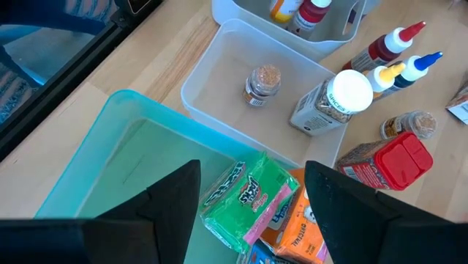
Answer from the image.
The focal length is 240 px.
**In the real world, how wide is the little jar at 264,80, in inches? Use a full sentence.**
The little jar at 264,80 measures 1.5 inches across.

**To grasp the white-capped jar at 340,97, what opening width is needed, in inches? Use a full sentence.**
The true width of the white-capped jar at 340,97 is 2.0 inches.

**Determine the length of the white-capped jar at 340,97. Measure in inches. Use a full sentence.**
Physically, the white-capped jar at 340,97 is about 4.1 inches in length.

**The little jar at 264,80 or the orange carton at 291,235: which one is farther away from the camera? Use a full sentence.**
Between the little jar at 264,80 and the orange carton at 291,235, the more distant from the lens is the little jar.

